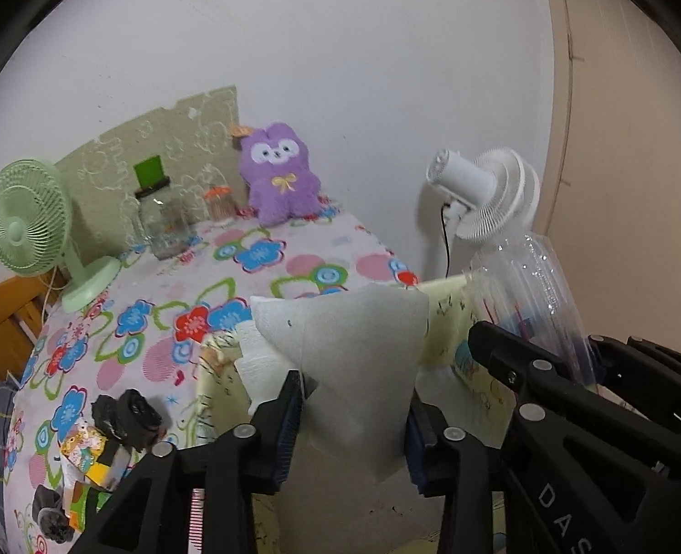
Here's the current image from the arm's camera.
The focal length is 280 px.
The point at (415, 350) is at a depth of 0.089 m.
A straight line from the point at (447, 239) to the point at (376, 202) would be 0.209 m long.
Of the point at (242, 281) and the point at (339, 385), the camera is farther from the point at (242, 281).
From the camera's viewpoint, the closer of the point at (491, 310) and the point at (376, 202) is the point at (491, 310).
From the lens, the point at (447, 239) is about 0.678 m away.
The distance of the point at (242, 281) from the point at (415, 350) is about 0.320 m.
The estimated depth of the point at (568, 238) from the camera is 0.800 m.
